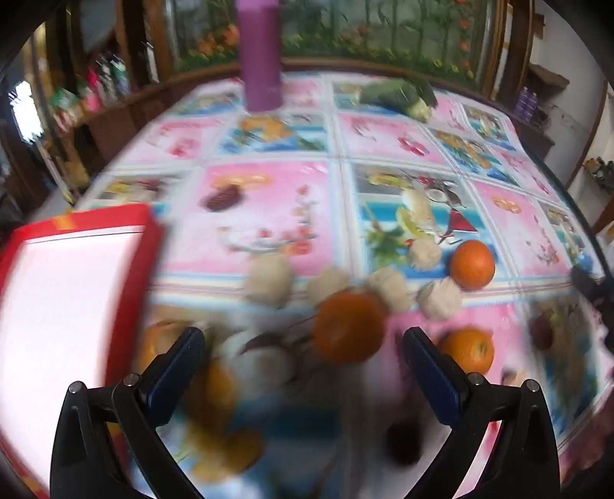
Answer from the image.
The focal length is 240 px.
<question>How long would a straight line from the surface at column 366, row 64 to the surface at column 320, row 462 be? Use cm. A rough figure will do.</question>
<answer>About 133 cm, straight-line.</answer>
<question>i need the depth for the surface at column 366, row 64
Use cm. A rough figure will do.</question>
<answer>I'd say 84 cm.</answer>
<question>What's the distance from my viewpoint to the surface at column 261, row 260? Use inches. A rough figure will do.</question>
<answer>Around 5 in.</answer>
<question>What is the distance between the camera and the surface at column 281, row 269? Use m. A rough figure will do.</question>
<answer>Roughly 0.12 m from the viewpoint.</answer>
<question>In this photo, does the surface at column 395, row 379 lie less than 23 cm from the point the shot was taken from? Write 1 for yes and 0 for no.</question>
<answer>1</answer>
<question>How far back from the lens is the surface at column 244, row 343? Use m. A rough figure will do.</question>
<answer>Approximately 0.12 m.</answer>
